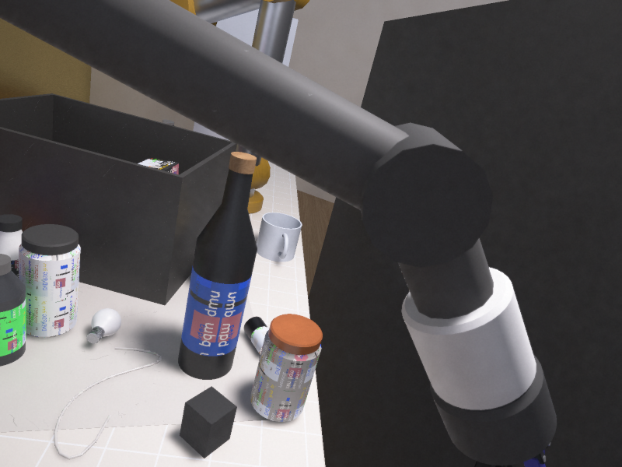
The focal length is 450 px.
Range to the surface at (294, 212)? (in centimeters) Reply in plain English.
About 127.8 cm.
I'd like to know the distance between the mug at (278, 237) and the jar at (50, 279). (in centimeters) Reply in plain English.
~46.7 cm
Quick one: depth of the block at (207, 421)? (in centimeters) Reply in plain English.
47.9 cm or so.
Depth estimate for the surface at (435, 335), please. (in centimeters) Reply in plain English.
About 24.7 cm.
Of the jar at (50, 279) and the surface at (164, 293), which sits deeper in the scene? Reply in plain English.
The surface at (164, 293) is deeper.
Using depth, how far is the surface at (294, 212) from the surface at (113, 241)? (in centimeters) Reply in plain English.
Looks like 63.6 cm.
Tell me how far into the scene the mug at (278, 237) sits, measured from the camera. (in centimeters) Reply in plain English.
It's about 95.2 cm away.
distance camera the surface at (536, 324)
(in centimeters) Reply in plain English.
Somewhere near 51.4 cm.
